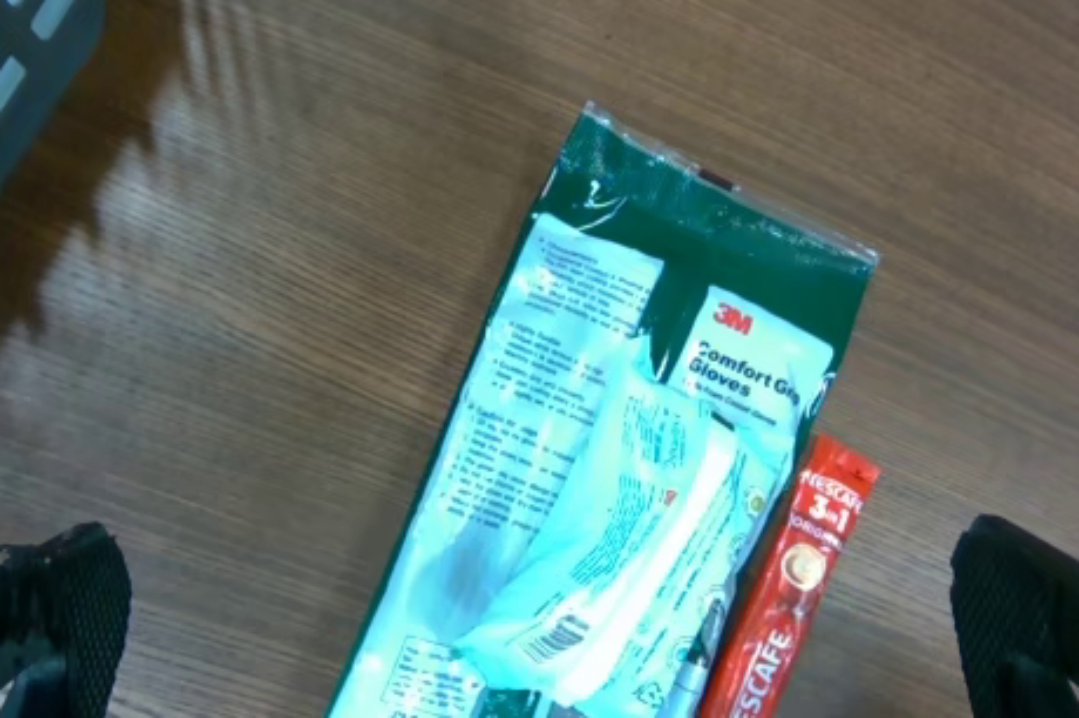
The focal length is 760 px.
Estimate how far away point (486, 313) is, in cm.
29.5
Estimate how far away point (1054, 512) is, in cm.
33.2
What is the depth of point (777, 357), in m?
0.30
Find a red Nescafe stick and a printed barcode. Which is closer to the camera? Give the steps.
Red Nescafe stick: pixel (833, 484), depth ≈ 30.2 cm
Printed barcode: pixel (568, 632), depth ≈ 24.0 cm
Compare the depths: 24.0 < 30.2
Answer: printed barcode
